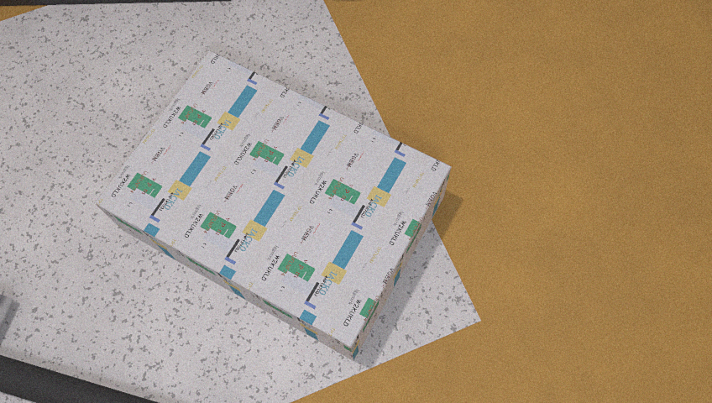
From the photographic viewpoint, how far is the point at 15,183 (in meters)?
0.58

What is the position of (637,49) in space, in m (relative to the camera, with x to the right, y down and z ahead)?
(0.261, -0.141, 0.618)

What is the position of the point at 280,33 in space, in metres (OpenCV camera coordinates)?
(-0.072, -0.160, 0.635)

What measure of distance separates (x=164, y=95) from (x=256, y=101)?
4.92 inches

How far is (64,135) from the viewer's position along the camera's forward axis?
23.61 inches

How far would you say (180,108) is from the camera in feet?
1.75

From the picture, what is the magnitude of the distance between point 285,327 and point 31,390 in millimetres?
192

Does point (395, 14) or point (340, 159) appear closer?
point (340, 159)

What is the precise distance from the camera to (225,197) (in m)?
0.50

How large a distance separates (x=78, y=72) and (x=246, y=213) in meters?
0.25

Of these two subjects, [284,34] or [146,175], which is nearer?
[146,175]

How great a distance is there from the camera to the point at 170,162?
20.31 inches

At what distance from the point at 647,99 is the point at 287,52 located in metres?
0.33

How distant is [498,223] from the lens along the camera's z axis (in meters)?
0.56

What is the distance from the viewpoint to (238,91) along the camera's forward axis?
538 mm

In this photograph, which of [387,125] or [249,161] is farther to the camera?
[387,125]

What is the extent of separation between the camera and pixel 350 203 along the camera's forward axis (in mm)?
499
